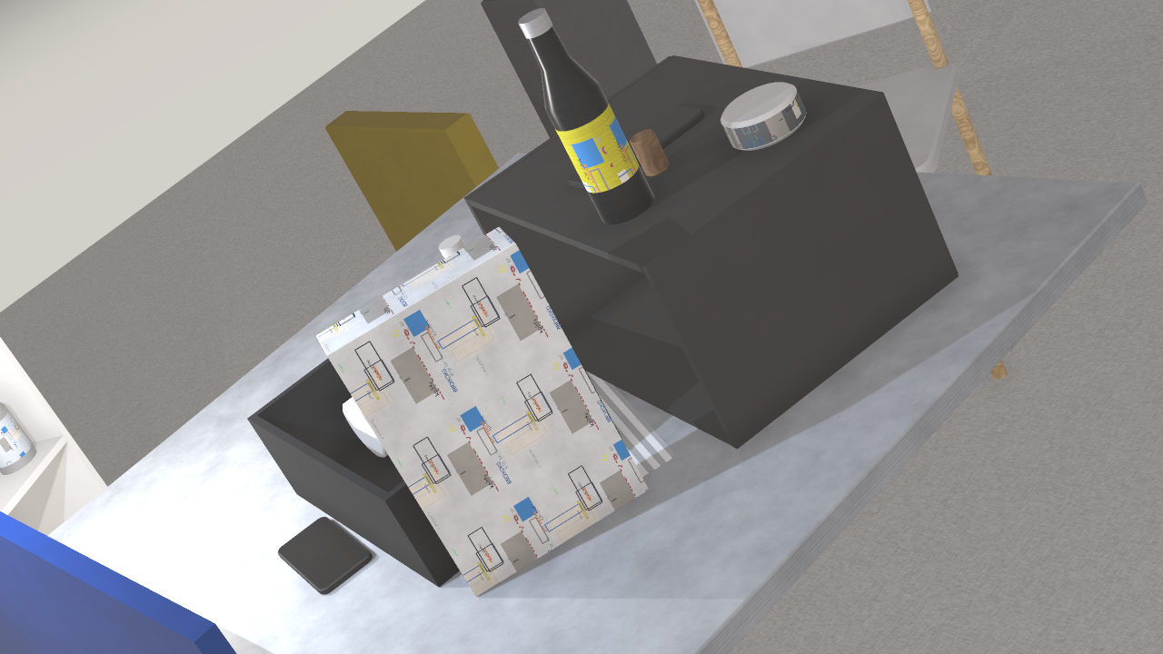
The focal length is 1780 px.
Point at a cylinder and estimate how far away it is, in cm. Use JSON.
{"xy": [650, 153], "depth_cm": 188.7}
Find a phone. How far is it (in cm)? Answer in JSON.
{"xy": [324, 555], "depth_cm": 200.7}
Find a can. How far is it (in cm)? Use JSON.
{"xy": [763, 116], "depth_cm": 181.7}
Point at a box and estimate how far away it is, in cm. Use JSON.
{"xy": [484, 410], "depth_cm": 174.8}
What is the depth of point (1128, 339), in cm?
319.1
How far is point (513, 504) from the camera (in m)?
1.793
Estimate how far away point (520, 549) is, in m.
1.812
